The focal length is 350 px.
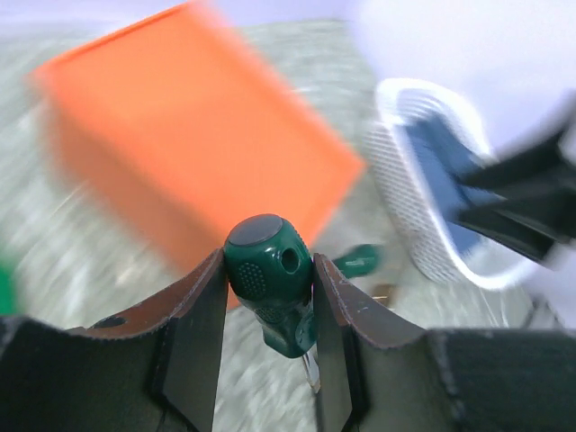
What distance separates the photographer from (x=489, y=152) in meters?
0.643

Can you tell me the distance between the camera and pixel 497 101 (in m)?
0.623

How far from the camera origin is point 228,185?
0.280 metres

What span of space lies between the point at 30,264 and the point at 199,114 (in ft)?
0.685

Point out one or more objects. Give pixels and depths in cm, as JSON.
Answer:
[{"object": "green-handled screwdriver", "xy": [268, 279], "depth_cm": 13.1}]

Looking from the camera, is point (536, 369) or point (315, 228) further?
point (315, 228)

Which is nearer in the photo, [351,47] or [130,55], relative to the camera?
[130,55]

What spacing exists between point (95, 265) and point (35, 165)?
0.120 metres

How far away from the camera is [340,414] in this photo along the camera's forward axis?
3.01 inches

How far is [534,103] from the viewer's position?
58.7cm

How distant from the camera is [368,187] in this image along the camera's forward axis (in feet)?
1.899

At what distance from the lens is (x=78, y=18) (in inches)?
17.36

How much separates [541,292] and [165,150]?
770 millimetres

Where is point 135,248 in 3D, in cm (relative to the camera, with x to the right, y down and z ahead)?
(-15.9, 3.2, 36.9)

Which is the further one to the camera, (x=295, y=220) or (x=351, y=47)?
(x=351, y=47)

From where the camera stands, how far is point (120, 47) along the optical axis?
27.9cm

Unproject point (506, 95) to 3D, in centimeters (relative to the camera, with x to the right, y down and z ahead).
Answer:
(38.4, -21.4, 61.0)

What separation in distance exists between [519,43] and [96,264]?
2.275ft
